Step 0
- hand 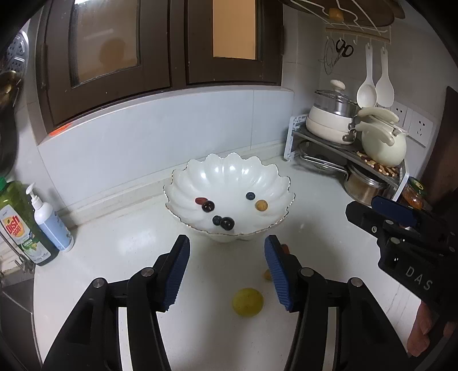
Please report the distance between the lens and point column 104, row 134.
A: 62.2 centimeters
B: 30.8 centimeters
B: 30.8 centimeters
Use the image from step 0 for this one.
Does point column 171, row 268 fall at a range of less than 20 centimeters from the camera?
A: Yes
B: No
A: Yes
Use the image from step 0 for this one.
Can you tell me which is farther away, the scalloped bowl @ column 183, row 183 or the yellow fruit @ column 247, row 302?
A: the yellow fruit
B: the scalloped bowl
B: the scalloped bowl
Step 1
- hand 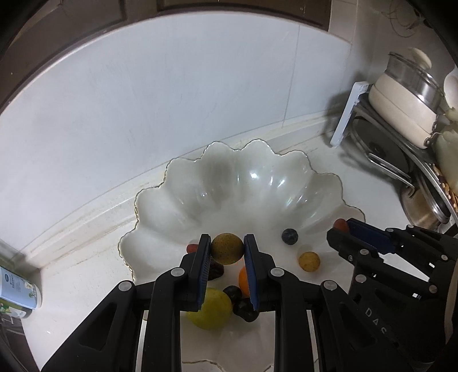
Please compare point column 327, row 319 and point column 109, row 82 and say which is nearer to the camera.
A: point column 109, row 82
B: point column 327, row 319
B: point column 327, row 319
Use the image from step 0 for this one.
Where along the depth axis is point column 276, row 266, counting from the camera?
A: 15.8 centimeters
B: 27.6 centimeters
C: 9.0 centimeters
C: 9.0 centimeters
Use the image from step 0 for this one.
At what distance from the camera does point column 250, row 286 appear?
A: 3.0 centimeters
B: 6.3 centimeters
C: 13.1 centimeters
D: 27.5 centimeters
D: 27.5 centimeters
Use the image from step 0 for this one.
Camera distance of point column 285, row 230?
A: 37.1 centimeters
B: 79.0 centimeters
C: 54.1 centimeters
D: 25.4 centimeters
A: 37.1 centimeters
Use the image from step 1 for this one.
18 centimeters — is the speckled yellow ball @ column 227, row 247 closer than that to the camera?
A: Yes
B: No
A: Yes
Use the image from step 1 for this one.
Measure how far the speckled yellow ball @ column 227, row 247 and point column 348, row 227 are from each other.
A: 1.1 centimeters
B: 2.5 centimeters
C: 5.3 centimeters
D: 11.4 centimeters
D: 11.4 centimeters
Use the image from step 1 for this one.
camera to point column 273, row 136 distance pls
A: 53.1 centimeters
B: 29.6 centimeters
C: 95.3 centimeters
B: 29.6 centimeters
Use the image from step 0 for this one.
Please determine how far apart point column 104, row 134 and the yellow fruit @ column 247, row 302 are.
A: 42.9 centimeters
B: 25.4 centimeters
A: 42.9 centimeters
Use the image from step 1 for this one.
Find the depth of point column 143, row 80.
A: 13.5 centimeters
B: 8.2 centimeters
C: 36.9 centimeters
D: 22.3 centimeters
A: 13.5 centimeters
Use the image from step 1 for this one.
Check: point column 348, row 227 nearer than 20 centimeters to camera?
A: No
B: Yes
B: Yes
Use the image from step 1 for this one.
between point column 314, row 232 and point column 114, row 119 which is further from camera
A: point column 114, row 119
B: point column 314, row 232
B: point column 314, row 232
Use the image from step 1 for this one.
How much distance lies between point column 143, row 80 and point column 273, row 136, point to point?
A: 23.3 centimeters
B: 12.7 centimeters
A: 23.3 centimeters
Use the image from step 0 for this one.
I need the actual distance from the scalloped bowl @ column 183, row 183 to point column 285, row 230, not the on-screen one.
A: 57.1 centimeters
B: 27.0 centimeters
B: 27.0 centimeters
